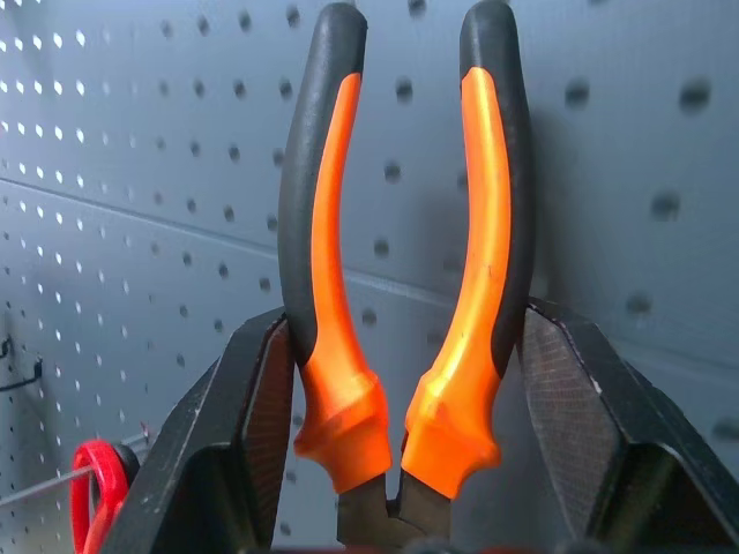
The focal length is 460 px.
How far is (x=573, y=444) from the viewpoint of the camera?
0.235ft

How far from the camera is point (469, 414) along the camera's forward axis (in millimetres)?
80

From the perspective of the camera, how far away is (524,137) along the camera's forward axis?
8.6 centimetres

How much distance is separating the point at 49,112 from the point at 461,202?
237 mm

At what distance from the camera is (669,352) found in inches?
4.19

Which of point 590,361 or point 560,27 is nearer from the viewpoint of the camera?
point 590,361

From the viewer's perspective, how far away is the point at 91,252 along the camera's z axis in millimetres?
233

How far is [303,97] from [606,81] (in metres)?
0.073

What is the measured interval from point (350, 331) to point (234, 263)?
104 millimetres

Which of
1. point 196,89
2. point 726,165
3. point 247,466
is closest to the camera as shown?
point 247,466

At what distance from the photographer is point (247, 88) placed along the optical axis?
0.536 ft

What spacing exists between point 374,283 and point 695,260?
0.086 metres

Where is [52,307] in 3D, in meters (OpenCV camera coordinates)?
(-0.183, 0.018, 0.264)

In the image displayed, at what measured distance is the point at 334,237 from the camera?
0.085 m

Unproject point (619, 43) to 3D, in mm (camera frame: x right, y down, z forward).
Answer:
(59, -54, 104)

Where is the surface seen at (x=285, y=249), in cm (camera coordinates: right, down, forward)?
(-1.5, -0.5, 8.6)

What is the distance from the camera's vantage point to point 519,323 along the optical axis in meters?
0.088

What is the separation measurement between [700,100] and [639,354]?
0.194 feet

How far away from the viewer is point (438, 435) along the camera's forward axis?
3.10 inches

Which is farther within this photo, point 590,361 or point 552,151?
point 552,151

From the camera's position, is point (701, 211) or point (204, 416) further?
point (701, 211)

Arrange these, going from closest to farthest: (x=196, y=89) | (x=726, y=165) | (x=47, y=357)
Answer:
1. (x=726, y=165)
2. (x=196, y=89)
3. (x=47, y=357)

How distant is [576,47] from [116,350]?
23.5 cm
